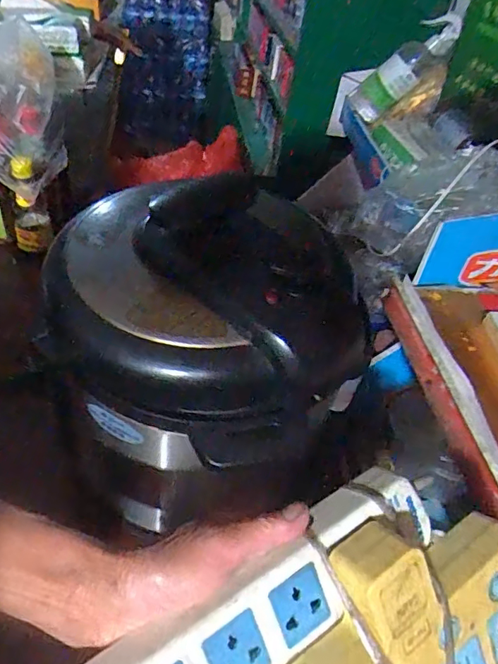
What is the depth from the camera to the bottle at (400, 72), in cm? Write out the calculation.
Edges: (360, 118), (461, 19)
Physical size parallel to the image plane ~ 26.3 cm
Size in the image = sqrt((461 - 360)**2 + (118 - 19)**2) = 141 px
Focal length ~ 490 px
Distance from the camera = focal length * physical size / size in the image = 490 * 26.3 / 141 = 91.4 cm
